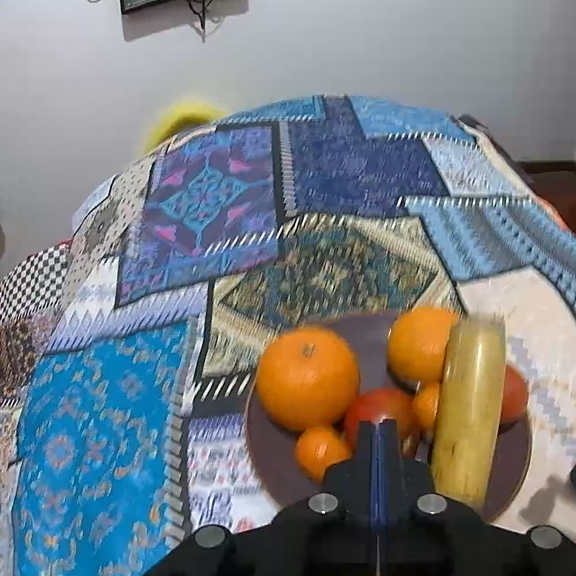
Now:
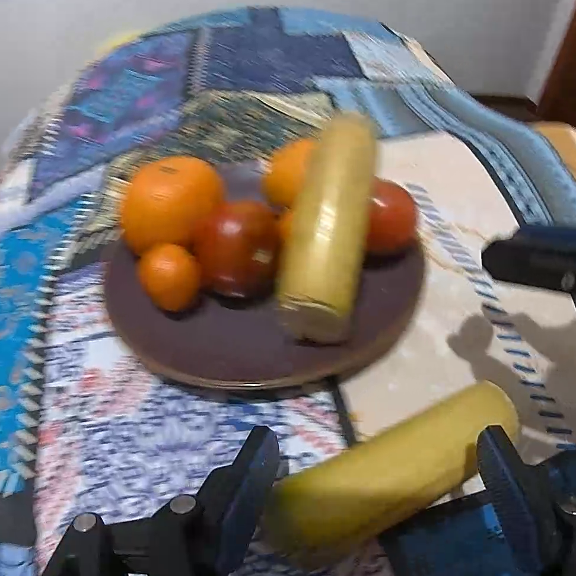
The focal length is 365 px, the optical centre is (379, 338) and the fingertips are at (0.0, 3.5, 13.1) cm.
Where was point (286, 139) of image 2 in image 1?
[391, 280]
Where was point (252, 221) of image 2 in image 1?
[400, 416]
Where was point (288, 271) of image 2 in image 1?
[443, 473]
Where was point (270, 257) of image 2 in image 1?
[414, 442]
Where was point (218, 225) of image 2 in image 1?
[369, 418]
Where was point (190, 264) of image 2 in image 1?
[343, 449]
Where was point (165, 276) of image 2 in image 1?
[322, 459]
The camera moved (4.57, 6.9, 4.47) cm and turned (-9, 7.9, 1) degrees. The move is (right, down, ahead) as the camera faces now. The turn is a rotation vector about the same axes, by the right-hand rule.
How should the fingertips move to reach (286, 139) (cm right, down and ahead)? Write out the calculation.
In image 1: (391, 280)
Lens distortion: too large to triangulate
Estimated depth ≈ 27.9 cm
Right of the camera ≈ -8.2 cm
Down from the camera ≈ -17.4 cm
Offset = (right, down, depth) − fingertips = (-8.2, -17.4, 27.9) − (0.0, 3.5, 13.1) = (-8.2, -20.9, 14.8) cm
If I closed now, would that point be between the fingertips? no
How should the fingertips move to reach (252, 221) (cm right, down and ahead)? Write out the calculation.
In image 1: (400, 416)
Lens distortion: too large to triangulate
Estimated depth ≈ 16.5 cm
Right of the camera ≈ -6.2 cm
Down from the camera ≈ -5.7 cm
Offset = (right, down, depth) − fingertips = (-6.2, -5.7, 16.5) − (0.0, 3.5, 13.1) = (-6.2, -9.2, 3.4) cm
If I closed now, would that point be between the fingertips? no
